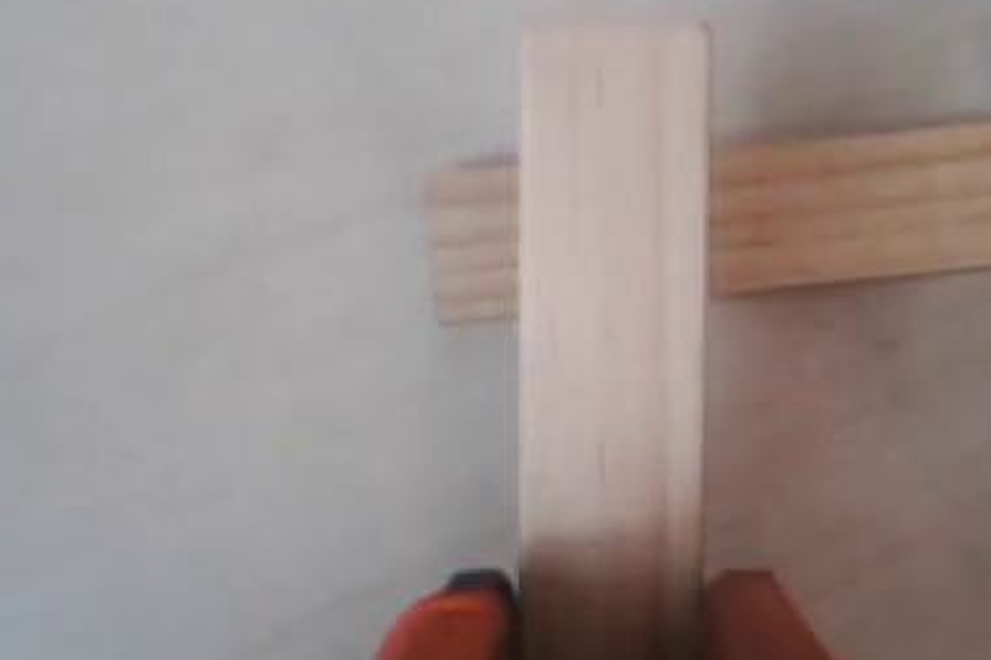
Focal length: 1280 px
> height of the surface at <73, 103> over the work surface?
Its height is 0 mm.
